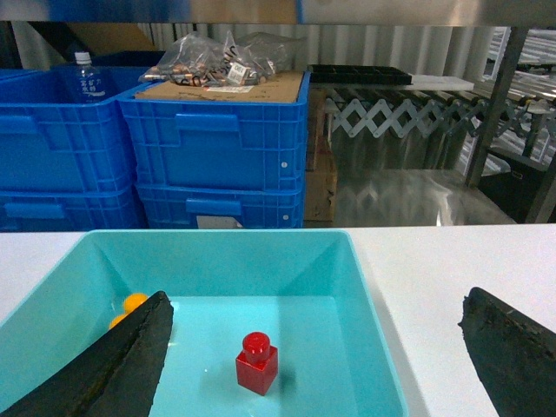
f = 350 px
Question: Depth of the red block from the viewer, in cm?
Answer: 32.5 centimetres

Question: For a two-finger grasp, how wide is the red block, in cm?
Answer: 4.1 centimetres

Question: Looking at this photo, what's the depth of the dark blue crate located at <221, 145>, in cm?
Answer: 60.6 centimetres

Question: Range to the blue box located at <292, 286>, in cm?
Answer: 45.2 centimetres

